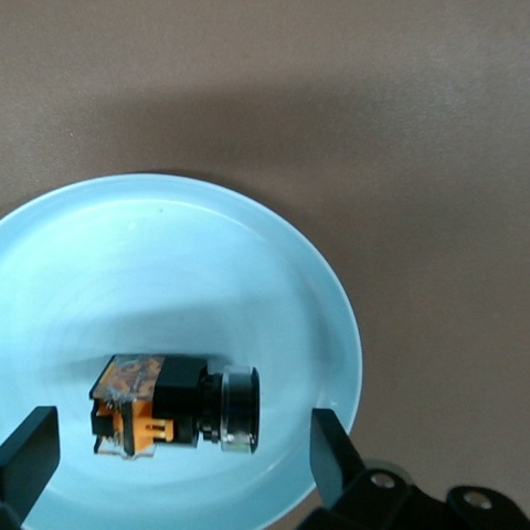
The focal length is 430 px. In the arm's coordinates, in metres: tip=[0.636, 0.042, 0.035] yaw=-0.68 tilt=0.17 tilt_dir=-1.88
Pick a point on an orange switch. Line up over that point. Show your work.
Orange switch: pixel (176, 403)
Going straight down, the gripper lands at: (184, 430)
Error right in the image ≈ -0.003 m
Error up in the image ≈ 0.010 m
Image right, in the arm's axes = (cos(yaw), sin(yaw)) = (cos(-0.68), sin(-0.68)) = (0.778, -0.629)
Image up, in the arm's axes = (-sin(yaw), cos(yaw)) = (0.629, 0.778)
Move = error right · image right + error up · image up = -0.003 · (0.778, -0.629) + 0.010 · (0.629, 0.778) = (0.004, 0.010) m
Target = tip + move = (0.636, 0.042) + (0.004, 0.010) = (0.640, 0.052) m
Length of the move = √(0.004² + 0.010²) = 0.011 m
Lined up before the move (within 0.02 m)? 0.011 < 0.02, so yes
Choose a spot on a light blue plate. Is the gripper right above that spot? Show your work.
Light blue plate: pixel (130, 265)
Going straight down, the gripper lands at: (184, 430)
Error right in the image ≈ -0.020 m
Error up in the image ≈ 0.058 m
Image right, in the arm's axes = (cos(yaw), sin(yaw)) = (cos(-0.68), sin(-0.68)) = (0.778, -0.629)
Image up, in the arm's axes = (-sin(yaw), cos(yaw)) = (0.629, 0.778)
Move = error right · image right + error up · image up = -0.020 · (0.778, -0.629) + 0.058 · (0.629, 0.778) = (0.021, 0.058) m
Target = tip + move = (0.636, 0.042) + (0.021, 0.058) = (0.657, 0.100) m
Length of the move = √(0.021² + 0.058²) = 0.062 m
Lined up (within 0.02 m)? 0.062 ≥ 0.02, so no
